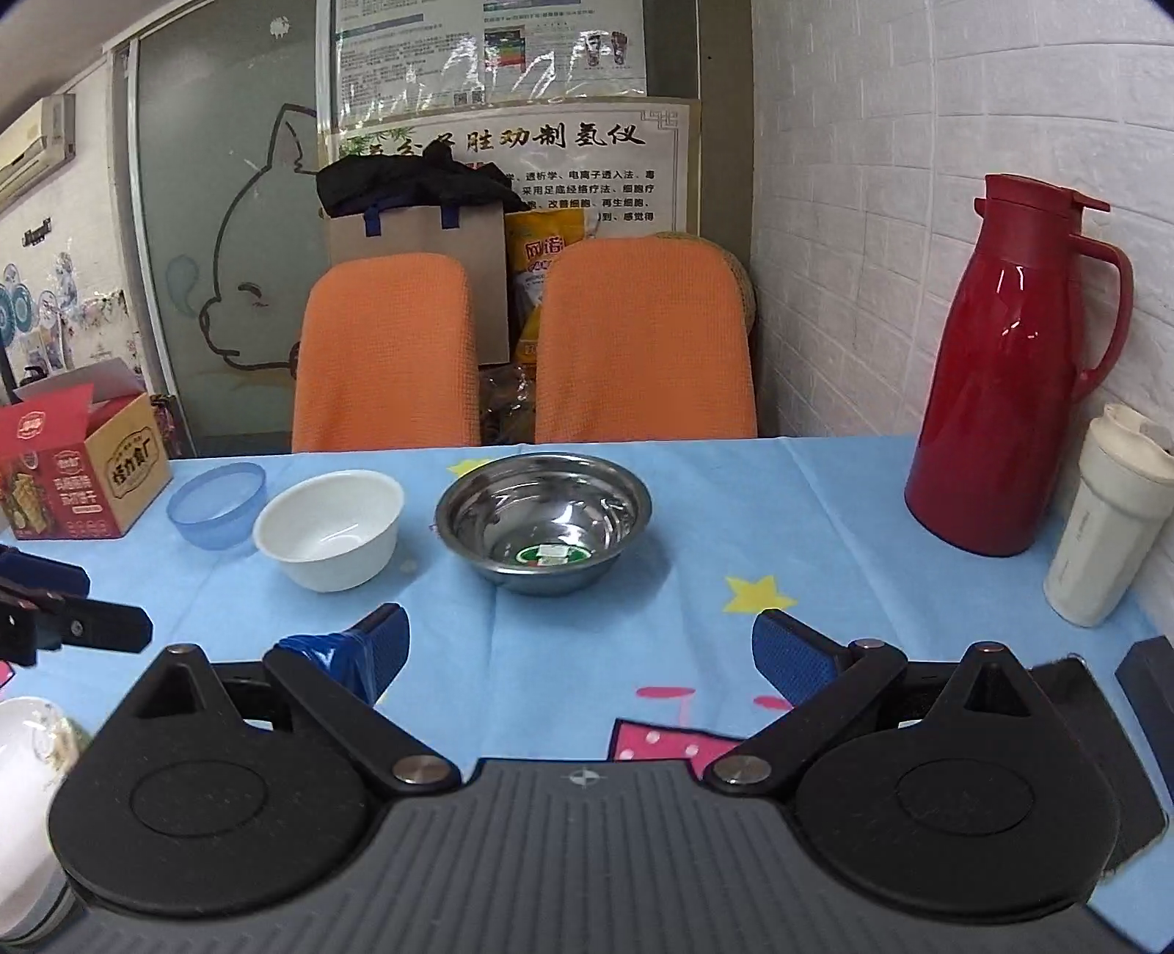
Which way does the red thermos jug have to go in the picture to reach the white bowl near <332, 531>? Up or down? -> down
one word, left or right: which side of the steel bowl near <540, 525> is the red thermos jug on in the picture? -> right
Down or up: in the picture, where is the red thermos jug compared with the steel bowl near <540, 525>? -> up
